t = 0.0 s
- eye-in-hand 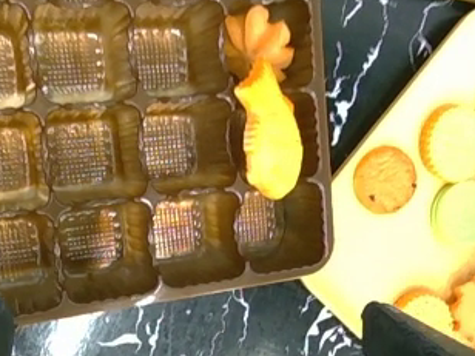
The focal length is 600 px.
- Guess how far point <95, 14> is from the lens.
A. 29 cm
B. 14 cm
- A
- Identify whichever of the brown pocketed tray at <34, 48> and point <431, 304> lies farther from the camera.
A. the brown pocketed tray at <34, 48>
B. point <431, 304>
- B
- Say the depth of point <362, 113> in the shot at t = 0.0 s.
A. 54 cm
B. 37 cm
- B
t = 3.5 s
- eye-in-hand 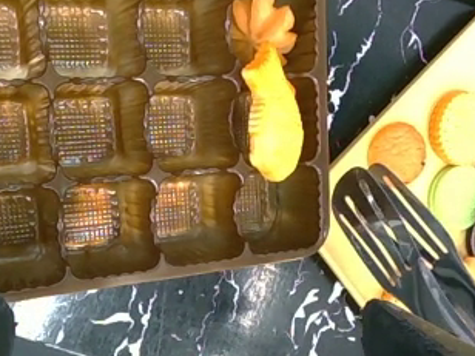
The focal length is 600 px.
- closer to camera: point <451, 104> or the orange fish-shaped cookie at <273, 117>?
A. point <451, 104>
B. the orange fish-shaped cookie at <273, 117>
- B
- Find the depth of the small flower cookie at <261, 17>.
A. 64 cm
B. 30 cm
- B
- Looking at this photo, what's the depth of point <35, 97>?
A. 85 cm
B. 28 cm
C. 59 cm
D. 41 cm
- B
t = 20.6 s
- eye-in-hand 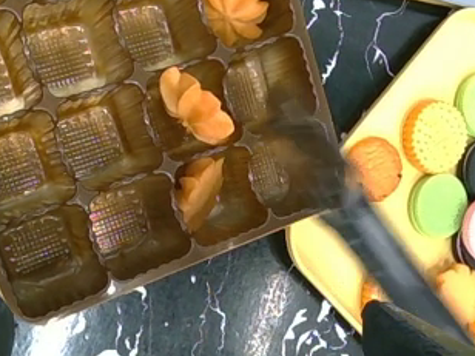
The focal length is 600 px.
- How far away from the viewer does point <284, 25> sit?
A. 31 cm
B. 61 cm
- A
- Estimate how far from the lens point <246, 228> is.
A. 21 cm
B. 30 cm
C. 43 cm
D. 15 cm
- B
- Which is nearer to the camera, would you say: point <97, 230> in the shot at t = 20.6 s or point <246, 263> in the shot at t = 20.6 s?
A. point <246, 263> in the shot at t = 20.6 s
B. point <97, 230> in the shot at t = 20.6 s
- B
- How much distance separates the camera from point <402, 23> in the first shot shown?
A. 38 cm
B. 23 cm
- A
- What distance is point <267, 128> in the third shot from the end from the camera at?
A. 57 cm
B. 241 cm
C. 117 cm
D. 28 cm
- D
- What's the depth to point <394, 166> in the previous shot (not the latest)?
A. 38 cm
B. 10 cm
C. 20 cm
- A
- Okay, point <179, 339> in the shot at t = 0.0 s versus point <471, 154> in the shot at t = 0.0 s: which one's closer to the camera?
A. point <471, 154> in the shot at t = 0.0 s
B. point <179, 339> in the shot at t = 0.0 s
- B
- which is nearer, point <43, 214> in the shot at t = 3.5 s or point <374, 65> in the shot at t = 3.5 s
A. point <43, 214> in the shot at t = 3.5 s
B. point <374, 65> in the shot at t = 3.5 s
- A
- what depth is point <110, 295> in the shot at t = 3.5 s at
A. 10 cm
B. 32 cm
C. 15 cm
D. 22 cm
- B
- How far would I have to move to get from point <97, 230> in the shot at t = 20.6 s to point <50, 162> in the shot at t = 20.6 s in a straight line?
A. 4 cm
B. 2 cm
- A
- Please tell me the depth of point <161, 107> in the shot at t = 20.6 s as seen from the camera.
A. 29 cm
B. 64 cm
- A
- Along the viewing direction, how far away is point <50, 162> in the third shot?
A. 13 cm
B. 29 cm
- B
